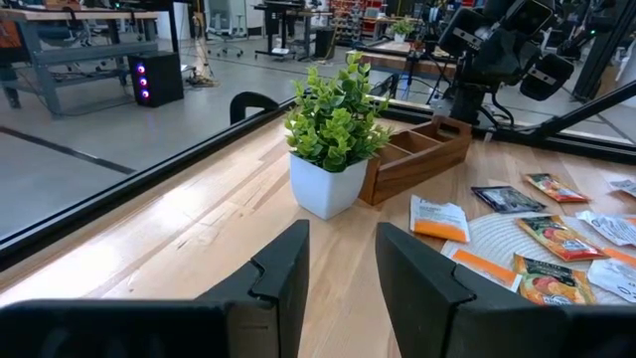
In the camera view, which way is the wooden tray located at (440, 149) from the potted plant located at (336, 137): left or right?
Right.
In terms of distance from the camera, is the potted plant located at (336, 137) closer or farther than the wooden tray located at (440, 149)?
Closer.
